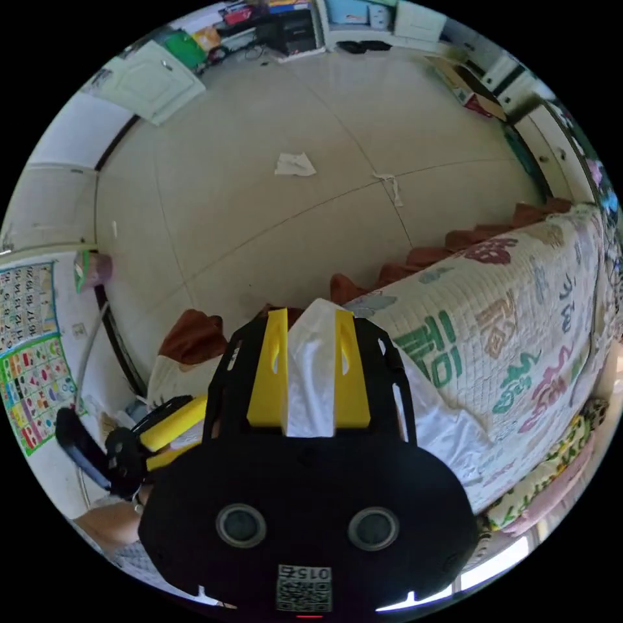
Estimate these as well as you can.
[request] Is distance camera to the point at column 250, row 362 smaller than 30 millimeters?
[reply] no
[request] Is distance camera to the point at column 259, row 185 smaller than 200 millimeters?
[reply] no
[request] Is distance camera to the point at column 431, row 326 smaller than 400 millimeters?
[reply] yes
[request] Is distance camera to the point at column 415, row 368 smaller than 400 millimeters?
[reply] yes
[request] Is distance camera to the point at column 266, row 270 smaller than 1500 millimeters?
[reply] yes
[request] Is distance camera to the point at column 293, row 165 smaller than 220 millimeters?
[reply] no
